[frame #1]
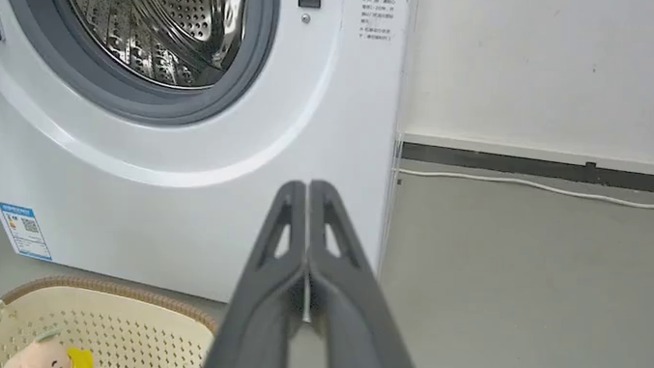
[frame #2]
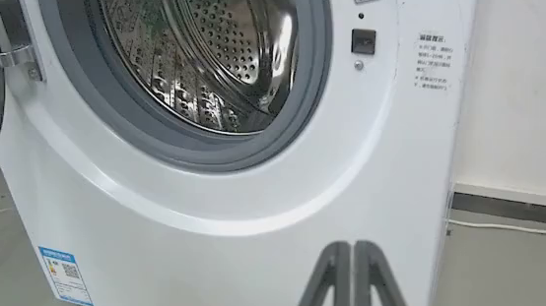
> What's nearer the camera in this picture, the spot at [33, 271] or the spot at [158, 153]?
spot at [158, 153]
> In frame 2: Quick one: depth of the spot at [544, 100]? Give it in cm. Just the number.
88.2
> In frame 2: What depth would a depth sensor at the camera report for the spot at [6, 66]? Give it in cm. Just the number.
61.5
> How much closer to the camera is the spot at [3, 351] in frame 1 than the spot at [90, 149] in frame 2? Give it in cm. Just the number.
12.4
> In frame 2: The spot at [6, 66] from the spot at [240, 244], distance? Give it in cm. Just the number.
33.6
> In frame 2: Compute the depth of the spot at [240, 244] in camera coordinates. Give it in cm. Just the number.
60.8
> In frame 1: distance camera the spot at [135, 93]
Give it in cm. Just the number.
59.5
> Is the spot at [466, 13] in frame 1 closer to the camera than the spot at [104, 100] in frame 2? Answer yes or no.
no
